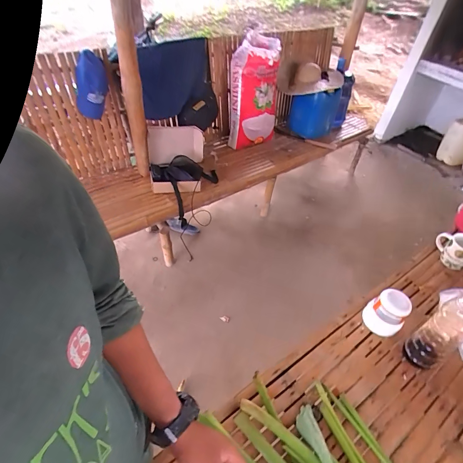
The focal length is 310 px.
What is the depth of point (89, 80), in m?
1.52
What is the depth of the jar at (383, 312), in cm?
80.5
